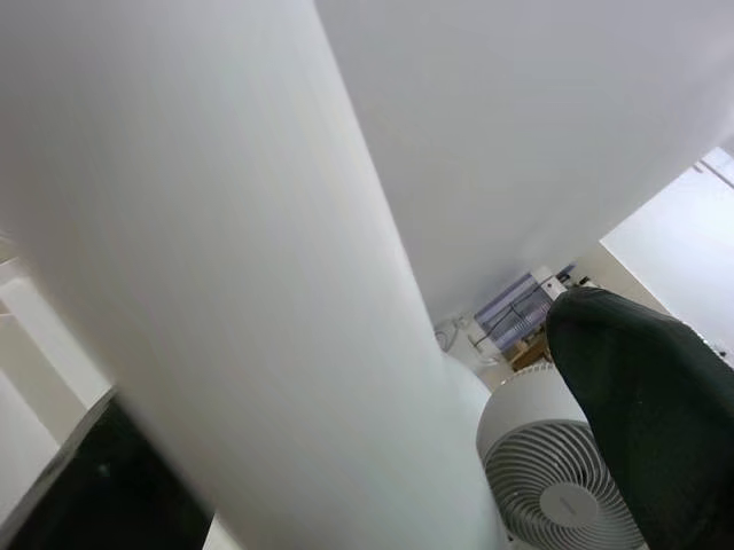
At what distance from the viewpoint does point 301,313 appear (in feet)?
0.202

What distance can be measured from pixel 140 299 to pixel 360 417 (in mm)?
34

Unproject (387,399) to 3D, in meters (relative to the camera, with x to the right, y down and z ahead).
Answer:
(0.002, 0.019, 0.069)

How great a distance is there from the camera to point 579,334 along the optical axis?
0.088 m

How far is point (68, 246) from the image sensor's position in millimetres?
71

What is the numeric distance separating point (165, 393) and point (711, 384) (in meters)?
0.070

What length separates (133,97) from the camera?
8.9 centimetres

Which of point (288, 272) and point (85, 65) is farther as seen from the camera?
point (85, 65)

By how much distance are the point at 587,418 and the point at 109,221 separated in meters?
0.090

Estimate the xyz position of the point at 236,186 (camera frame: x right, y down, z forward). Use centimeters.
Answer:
(-2.5, -1.6, 8.5)

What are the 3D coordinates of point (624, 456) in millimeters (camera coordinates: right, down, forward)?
(39, 29, 72)

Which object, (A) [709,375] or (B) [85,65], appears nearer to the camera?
(A) [709,375]

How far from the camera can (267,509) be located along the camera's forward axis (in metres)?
0.063

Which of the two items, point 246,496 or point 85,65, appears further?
point 85,65

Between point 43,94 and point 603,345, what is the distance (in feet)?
0.362

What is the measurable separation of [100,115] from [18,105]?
0.013 meters

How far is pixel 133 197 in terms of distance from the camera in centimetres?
7.2

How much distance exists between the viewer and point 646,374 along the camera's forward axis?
0.230 feet

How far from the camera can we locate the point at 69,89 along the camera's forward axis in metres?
0.086

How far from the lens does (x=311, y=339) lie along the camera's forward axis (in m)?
0.061
